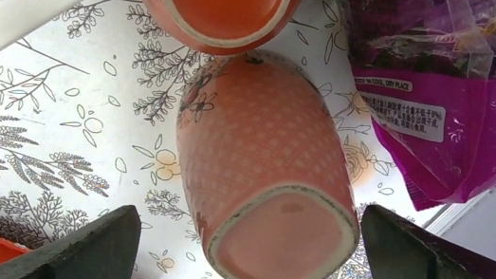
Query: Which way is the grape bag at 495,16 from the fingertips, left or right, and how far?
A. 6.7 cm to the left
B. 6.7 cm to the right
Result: B. 6.7 cm to the right
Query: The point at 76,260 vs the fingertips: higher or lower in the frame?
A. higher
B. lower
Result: B. lower
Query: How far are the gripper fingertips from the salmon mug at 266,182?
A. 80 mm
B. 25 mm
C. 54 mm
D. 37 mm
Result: D. 37 mm
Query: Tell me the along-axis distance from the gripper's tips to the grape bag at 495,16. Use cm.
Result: 2.0 cm
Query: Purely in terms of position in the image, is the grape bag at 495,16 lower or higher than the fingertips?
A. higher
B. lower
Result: A. higher
